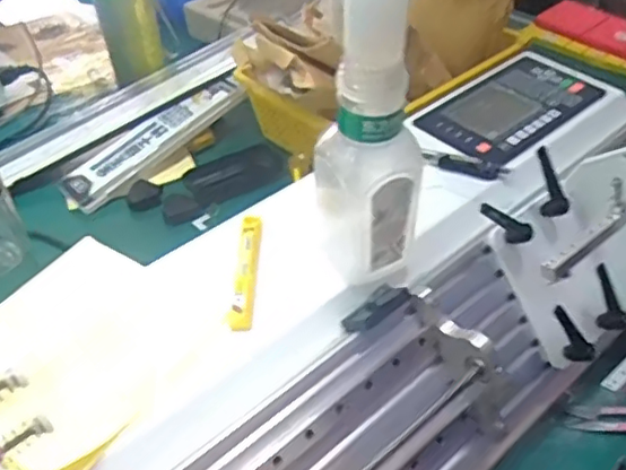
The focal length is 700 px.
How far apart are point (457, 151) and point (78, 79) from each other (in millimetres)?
642

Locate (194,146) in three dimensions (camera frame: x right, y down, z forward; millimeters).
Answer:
(-142, -107, 842)

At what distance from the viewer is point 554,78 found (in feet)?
2.095

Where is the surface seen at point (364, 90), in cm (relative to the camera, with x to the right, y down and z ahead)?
(2.9, -8.1, 38.8)

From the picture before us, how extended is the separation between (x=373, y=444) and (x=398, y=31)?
0.249 metres

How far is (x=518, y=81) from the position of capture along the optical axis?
2.098 ft

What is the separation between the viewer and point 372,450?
1.421 feet

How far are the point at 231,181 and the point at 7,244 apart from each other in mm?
251

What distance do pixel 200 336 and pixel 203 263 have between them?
0.198ft

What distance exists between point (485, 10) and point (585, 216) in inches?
12.89

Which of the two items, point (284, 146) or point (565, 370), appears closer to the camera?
point (565, 370)

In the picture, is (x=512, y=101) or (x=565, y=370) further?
(x=512, y=101)

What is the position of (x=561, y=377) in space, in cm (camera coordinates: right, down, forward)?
(18.5, 10.7, 51.7)

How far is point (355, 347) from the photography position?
463 mm

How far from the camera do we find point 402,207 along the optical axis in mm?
439

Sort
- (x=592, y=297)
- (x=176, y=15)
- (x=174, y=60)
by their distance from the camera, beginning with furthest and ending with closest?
1. (x=176, y=15)
2. (x=174, y=60)
3. (x=592, y=297)

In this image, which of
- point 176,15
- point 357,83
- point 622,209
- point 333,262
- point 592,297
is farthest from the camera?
point 176,15

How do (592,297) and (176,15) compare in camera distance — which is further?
(176,15)

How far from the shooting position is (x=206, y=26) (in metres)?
0.996

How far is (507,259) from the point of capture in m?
0.511

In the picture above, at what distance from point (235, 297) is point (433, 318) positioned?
0.132m

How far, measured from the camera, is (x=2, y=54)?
41.11 inches

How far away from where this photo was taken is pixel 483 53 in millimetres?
826
